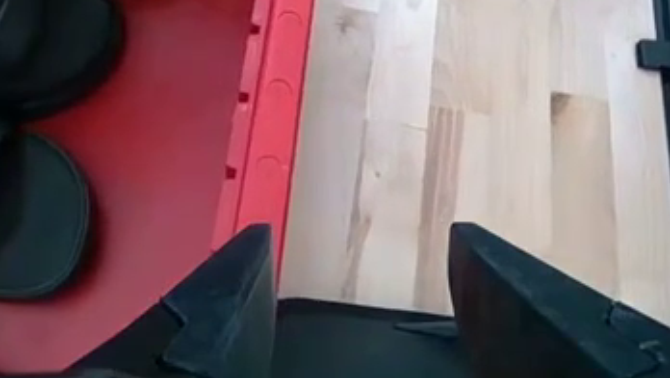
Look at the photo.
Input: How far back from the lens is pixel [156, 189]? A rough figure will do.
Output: Roughly 42 centimetres.
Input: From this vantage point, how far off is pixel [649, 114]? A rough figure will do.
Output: Roughly 50 centimetres.
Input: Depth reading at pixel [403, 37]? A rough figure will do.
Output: Roughly 50 centimetres.
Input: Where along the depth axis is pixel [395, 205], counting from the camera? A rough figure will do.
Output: Roughly 45 centimetres.
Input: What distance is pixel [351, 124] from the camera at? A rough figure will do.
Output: Roughly 47 centimetres.
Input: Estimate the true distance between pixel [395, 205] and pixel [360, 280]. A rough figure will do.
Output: Roughly 6 centimetres.
